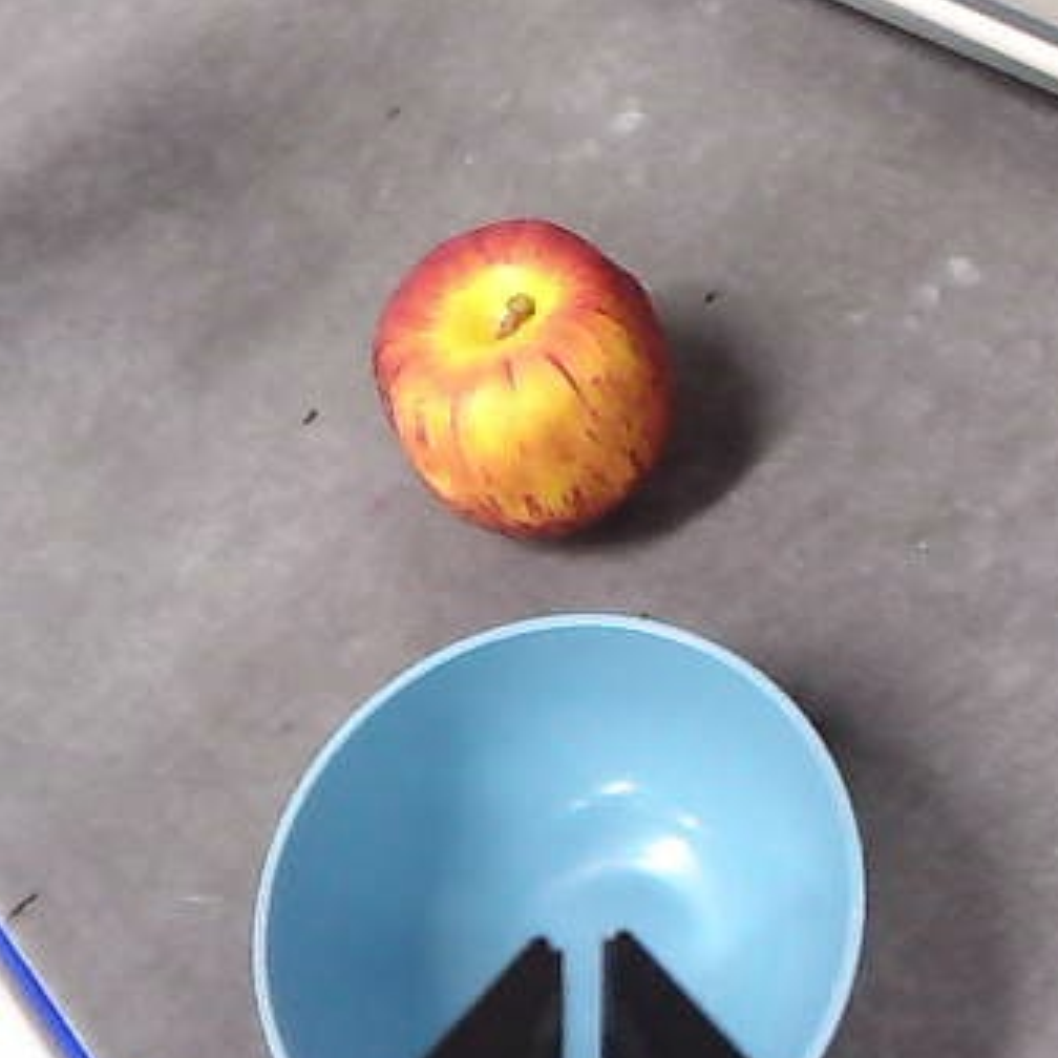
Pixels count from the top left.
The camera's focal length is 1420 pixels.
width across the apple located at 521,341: 67 millimeters
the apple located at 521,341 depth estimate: 332 millimeters
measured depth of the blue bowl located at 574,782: 330 millimeters
